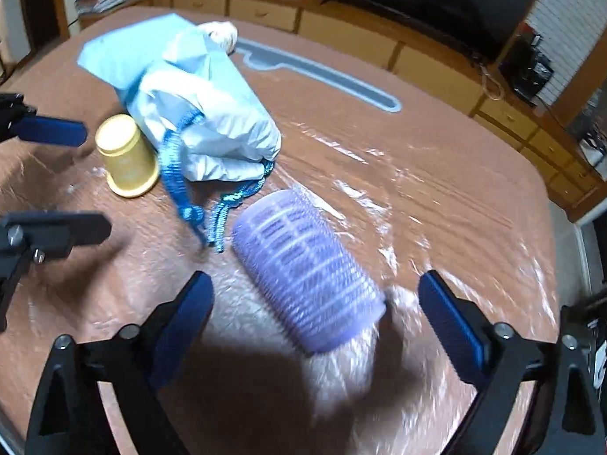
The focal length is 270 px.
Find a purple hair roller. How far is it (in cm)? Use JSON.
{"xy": [317, 289], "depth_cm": 9.8}
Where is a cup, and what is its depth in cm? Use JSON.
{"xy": [128, 156], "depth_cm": 11.7}
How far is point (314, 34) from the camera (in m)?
1.306
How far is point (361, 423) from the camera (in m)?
0.101
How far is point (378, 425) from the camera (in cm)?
10.1
